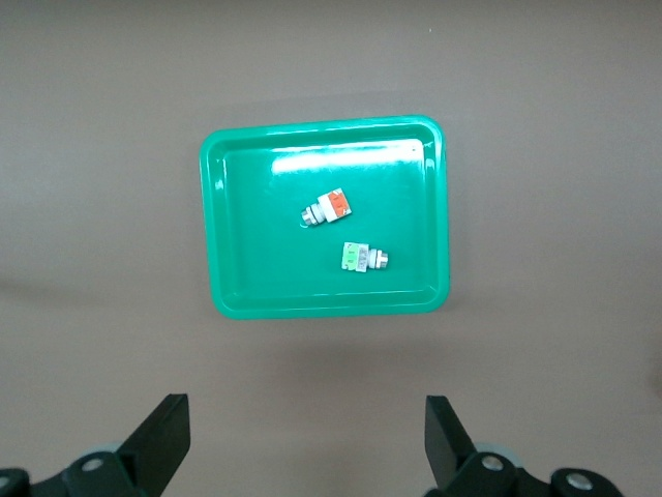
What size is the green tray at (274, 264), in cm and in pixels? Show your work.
Actual size ≈ 33.3 cm
Edges: (205, 224), (446, 212)
Size in pixels = √((446 - 205)² + (224 - 212)²) = 241 px
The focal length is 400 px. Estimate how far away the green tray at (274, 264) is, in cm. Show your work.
Depth = focal length × actual size / size in pixels = 400 × 33.3 / 241 = 55.3 cm
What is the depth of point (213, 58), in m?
0.562
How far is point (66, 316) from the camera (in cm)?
62.2
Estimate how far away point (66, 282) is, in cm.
61.6
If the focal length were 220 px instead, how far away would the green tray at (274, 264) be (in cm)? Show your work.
Depth = focal length × actual size / size in pixels = 220 × 33.3 / 241 = 30.4 cm
